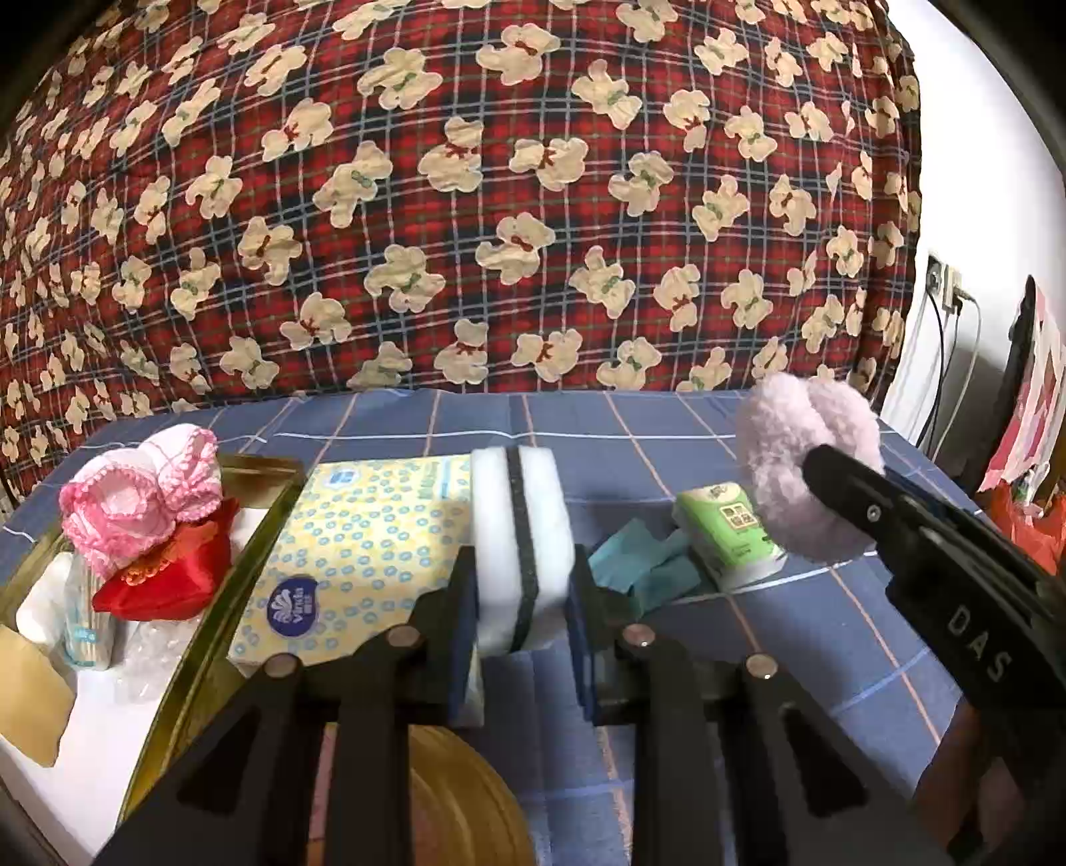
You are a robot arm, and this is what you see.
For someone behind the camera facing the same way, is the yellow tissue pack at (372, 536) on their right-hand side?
no

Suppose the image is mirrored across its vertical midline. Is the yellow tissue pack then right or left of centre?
right

